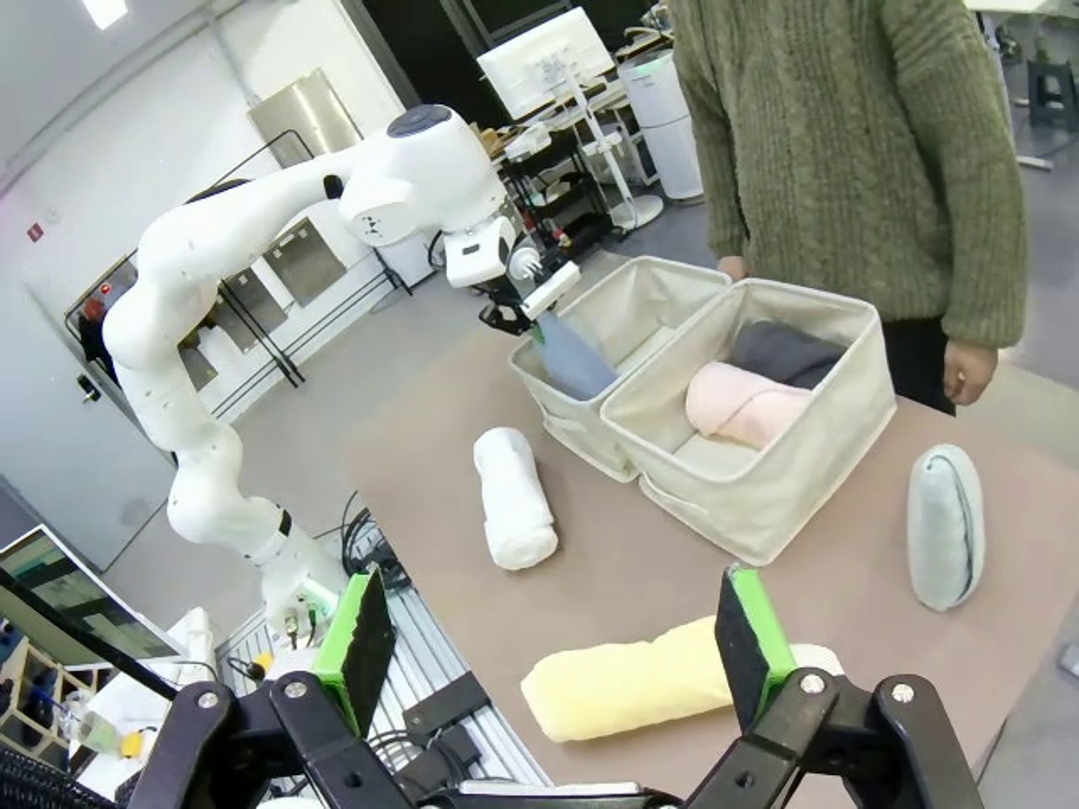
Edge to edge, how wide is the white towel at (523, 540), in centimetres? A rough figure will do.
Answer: 8
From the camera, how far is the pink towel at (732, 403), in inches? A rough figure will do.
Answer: 28
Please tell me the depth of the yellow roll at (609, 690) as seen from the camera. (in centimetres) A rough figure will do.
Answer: 51
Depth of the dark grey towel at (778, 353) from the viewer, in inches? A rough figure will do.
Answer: 28
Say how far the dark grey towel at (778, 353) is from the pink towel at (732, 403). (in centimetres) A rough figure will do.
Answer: 9
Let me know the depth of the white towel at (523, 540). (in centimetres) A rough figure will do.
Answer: 72
